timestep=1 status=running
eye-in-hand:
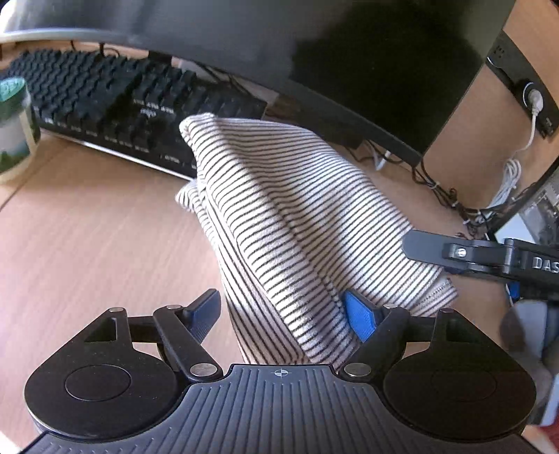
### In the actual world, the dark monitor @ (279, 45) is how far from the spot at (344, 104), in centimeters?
Approximately 9 centimeters.

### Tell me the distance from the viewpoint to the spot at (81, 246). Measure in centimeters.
Approximately 16 centimeters.

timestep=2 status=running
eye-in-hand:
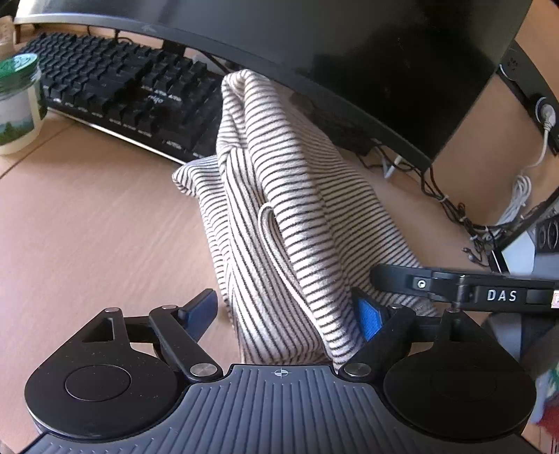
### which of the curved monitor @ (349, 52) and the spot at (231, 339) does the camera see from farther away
The curved monitor @ (349, 52).

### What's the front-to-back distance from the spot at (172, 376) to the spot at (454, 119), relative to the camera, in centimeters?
Approximately 16 centimeters.

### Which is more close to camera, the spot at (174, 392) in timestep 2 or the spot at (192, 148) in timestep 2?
The spot at (174, 392) in timestep 2.

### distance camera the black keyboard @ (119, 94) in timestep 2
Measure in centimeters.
Approximately 21 centimeters.

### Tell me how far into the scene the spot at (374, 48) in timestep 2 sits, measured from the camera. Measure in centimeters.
Approximately 20 centimeters.

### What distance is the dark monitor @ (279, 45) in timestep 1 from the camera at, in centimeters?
Approximately 21 centimeters.

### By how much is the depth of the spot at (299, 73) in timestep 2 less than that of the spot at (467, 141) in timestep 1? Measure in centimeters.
20 centimeters.

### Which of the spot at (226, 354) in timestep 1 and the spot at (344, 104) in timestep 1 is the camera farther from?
The spot at (344, 104) in timestep 1.

